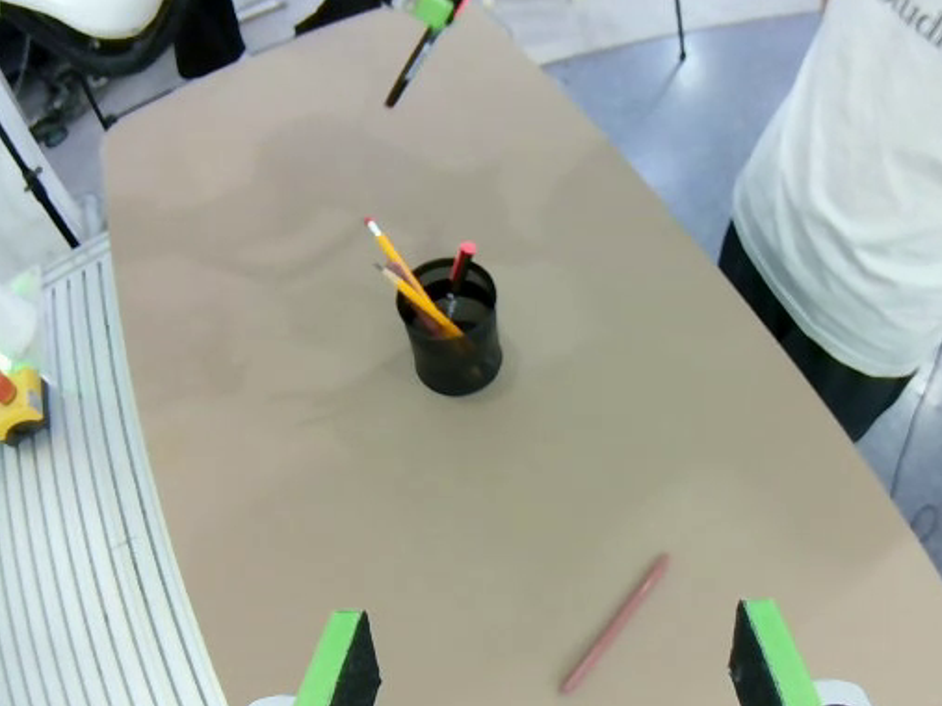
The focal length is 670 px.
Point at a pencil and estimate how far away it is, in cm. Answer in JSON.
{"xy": [660, 563], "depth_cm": 54.2}
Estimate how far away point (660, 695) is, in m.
0.501
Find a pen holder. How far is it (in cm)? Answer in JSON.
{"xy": [454, 366], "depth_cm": 56.8}
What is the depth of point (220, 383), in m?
0.614
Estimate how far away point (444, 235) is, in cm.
69.0
